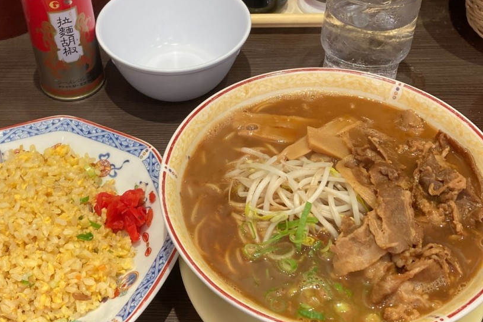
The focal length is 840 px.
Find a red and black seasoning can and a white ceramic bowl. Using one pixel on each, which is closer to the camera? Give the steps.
Red and black seasoning can: at (59, 18), depth ≈ 63.1 cm
White ceramic bowl: at (174, 36), depth ≈ 71.8 cm
Comparison: 63.1 < 71.8
Closer: red and black seasoning can
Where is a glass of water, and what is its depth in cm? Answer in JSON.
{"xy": [371, 14], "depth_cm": 64.2}
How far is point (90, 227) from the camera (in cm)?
56.2
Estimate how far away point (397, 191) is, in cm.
53.8
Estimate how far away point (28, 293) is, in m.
0.529
